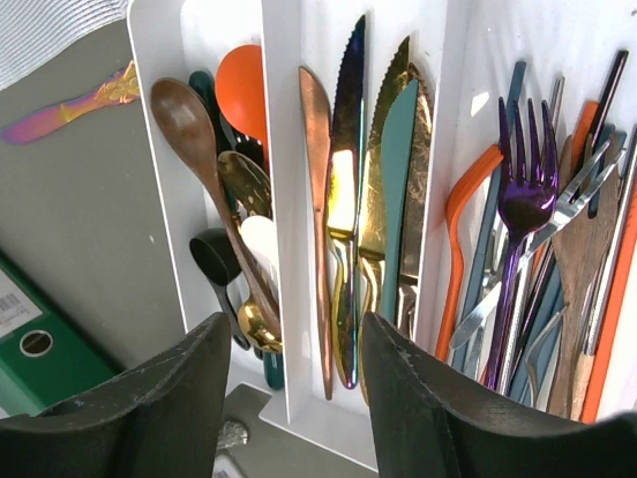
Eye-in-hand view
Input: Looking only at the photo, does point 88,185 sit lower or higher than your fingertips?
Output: Point 88,185 is higher in the photo.
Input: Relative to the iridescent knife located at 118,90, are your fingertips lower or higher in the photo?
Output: The fingertips are lower in the photo.
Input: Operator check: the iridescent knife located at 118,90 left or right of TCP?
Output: Left!
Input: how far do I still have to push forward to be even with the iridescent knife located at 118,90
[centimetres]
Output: The iridescent knife located at 118,90 is 20.1 centimetres ahead.
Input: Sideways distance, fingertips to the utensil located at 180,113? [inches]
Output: From here, 2.5 inches left.
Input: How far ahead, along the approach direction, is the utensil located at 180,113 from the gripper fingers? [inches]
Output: 5.3 inches along the approach axis.
